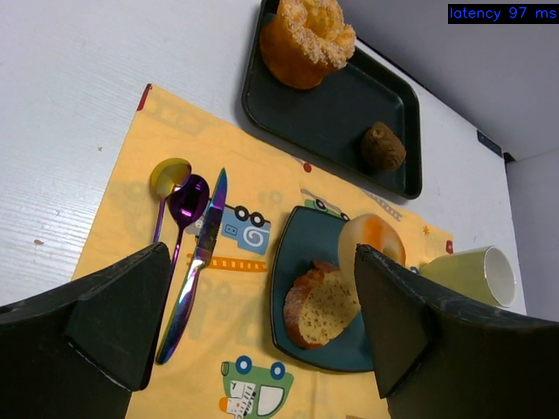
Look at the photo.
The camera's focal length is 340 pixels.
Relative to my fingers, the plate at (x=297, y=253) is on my right.
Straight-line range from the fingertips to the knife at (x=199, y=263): two hundred twenty-five millimetres.
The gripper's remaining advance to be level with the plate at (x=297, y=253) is one hundred forty-one millimetres.
